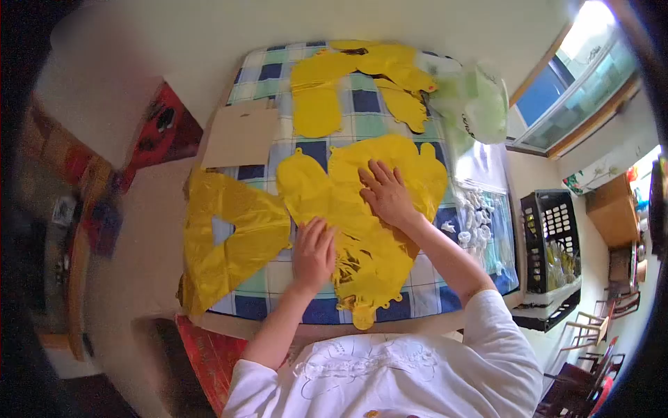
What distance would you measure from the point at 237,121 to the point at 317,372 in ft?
1.935

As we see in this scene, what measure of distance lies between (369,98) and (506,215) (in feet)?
1.669

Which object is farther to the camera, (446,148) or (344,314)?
(446,148)

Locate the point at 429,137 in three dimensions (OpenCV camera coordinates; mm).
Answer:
(230, -179, 496)

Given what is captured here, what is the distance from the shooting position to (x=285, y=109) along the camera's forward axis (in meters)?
0.514

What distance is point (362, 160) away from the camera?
19.06 inches

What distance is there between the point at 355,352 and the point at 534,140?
2691 mm

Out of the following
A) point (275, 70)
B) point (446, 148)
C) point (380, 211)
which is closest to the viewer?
point (380, 211)

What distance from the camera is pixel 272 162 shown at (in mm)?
471

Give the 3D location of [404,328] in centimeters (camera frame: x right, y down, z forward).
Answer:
(13.3, 24.6, 37.3)

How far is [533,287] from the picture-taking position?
44.0 centimetres

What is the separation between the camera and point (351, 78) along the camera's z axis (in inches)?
22.20

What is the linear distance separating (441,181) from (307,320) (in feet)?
1.416

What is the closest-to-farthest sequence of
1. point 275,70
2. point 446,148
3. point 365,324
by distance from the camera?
point 365,324 < point 446,148 < point 275,70

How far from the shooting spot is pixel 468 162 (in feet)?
1.599

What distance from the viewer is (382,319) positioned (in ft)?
1.263

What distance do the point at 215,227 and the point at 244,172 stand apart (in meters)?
0.145

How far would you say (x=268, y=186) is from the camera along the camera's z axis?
458 millimetres

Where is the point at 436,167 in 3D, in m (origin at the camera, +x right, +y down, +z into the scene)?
(0.236, -0.098, 0.478)

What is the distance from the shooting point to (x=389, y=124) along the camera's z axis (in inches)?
20.02

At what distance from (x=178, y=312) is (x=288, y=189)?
17.41 inches

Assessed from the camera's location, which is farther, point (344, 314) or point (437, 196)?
point (437, 196)
